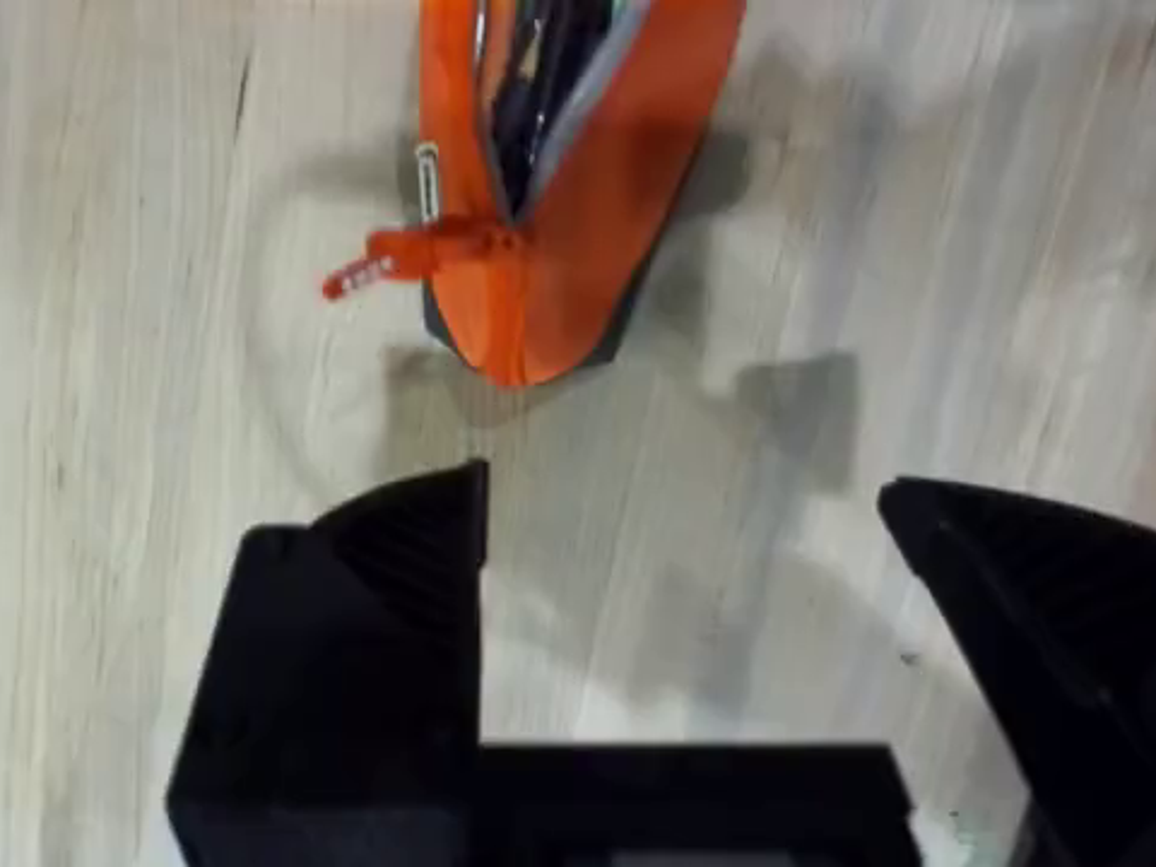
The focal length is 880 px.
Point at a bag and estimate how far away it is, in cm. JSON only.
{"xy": [562, 172], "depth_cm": 25.6}
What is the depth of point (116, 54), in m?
0.34
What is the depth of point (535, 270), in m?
0.26
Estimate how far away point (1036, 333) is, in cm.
34.7
